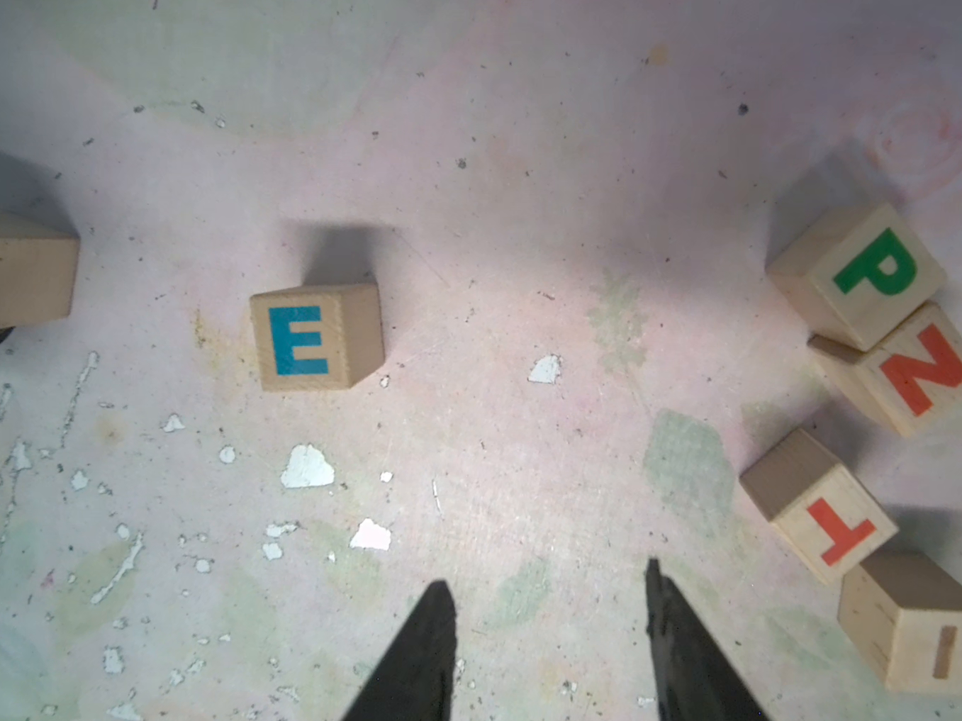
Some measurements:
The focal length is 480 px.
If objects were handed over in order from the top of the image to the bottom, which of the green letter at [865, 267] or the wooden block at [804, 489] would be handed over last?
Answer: the wooden block
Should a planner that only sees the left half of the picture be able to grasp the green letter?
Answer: no
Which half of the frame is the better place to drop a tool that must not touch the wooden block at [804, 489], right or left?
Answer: left
